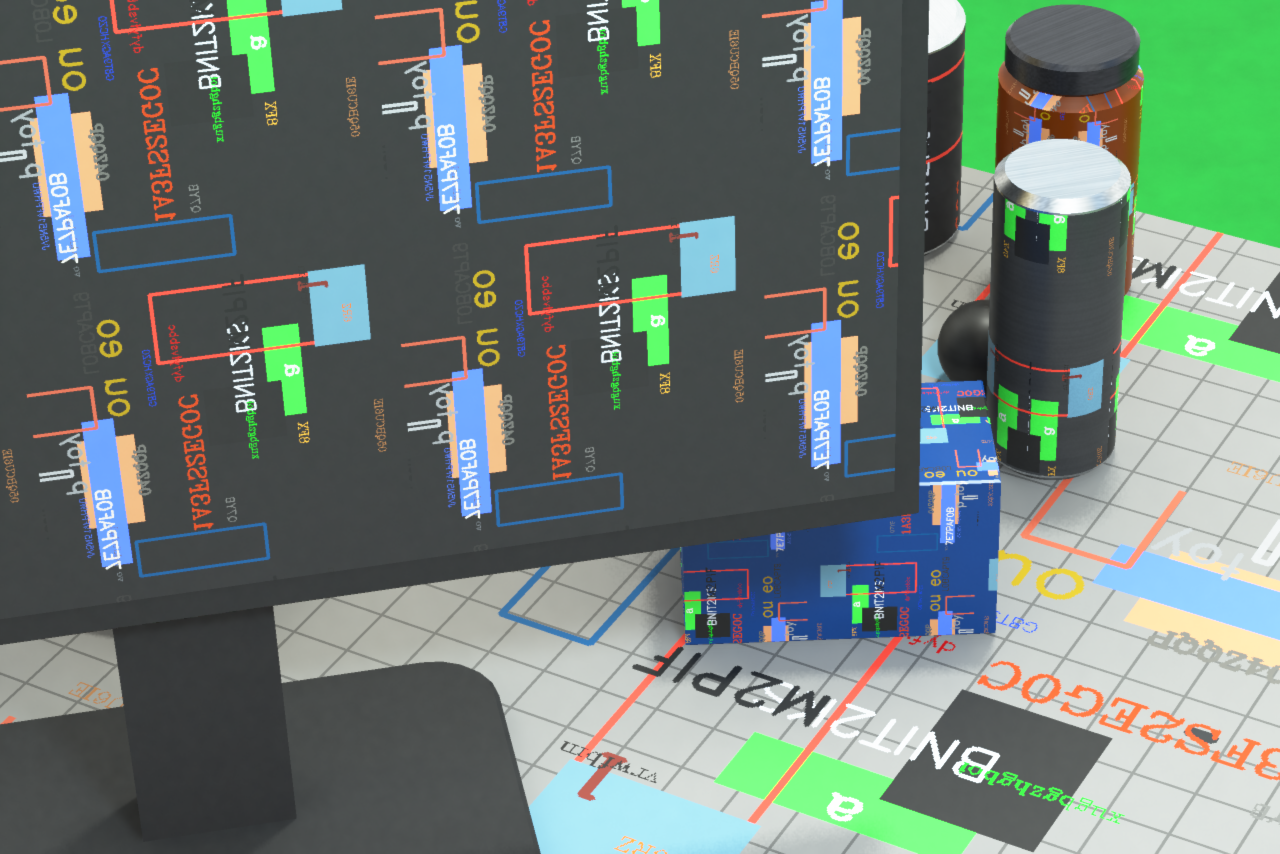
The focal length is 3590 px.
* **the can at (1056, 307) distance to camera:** 5 ft
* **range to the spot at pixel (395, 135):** 4 ft
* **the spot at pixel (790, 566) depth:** 4 ft
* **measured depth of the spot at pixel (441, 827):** 4 ft
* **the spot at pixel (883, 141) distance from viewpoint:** 4 ft
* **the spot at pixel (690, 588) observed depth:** 4 ft
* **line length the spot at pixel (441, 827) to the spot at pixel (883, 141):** 1 ft
